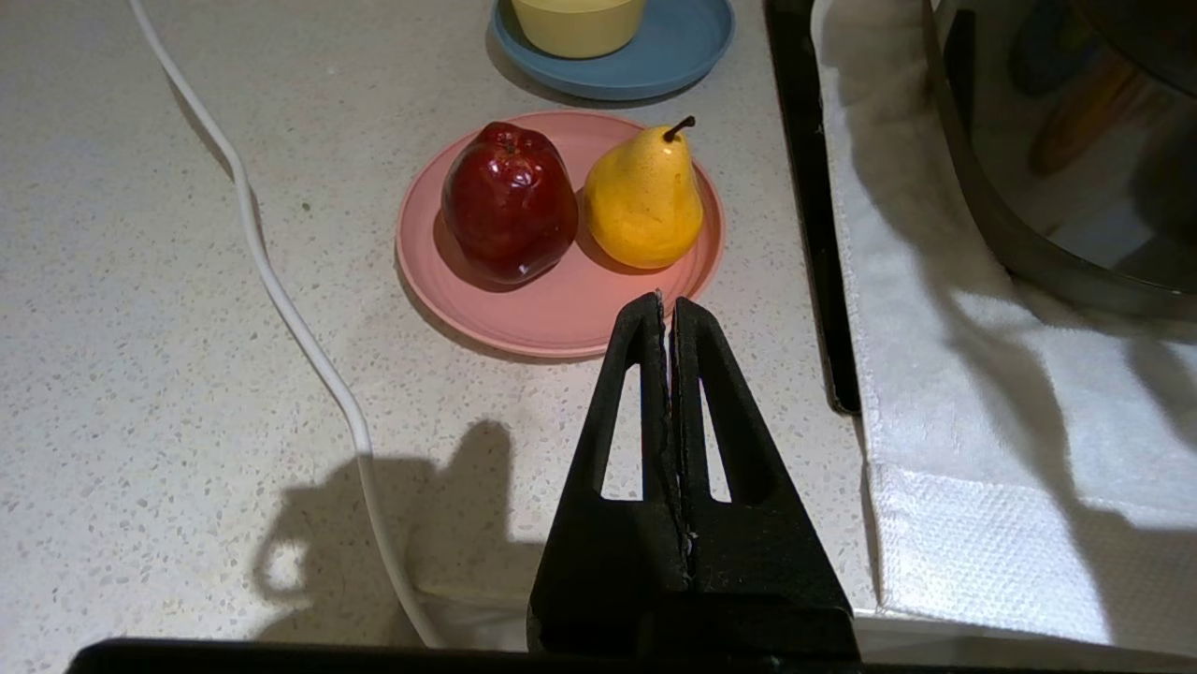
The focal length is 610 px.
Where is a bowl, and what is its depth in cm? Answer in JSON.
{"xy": [575, 29], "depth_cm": 41.9}
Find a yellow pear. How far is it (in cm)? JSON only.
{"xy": [641, 188], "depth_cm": 31.1}
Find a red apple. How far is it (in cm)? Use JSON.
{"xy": [509, 204], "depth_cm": 28.9}
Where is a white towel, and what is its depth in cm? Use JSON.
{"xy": [1029, 396], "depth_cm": 31.4}
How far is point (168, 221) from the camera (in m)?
0.366
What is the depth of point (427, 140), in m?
0.407
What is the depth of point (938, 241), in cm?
36.6
